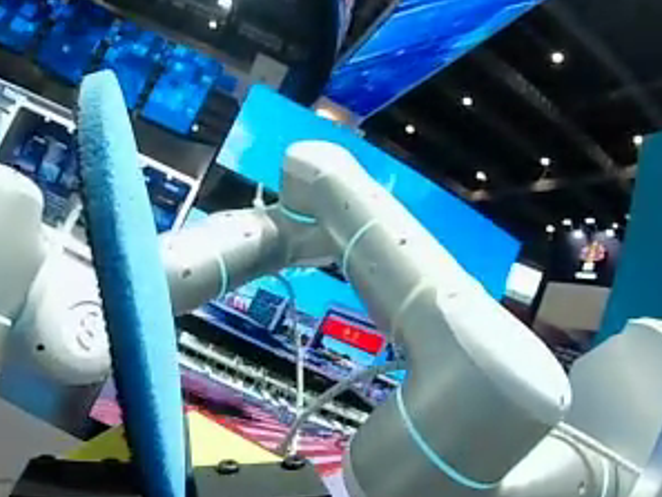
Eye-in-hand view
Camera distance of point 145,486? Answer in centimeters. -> Somewhere near 7.3 cm.
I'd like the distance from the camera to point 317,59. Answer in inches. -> The camera is 248.5 in from point 317,59.
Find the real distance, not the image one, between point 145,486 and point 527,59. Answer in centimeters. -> I get 607.8 cm.
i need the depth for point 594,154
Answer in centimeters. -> The camera is 605.7 cm from point 594,154.
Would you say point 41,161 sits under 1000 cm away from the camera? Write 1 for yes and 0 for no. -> 1
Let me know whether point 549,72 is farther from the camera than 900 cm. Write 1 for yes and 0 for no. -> 0
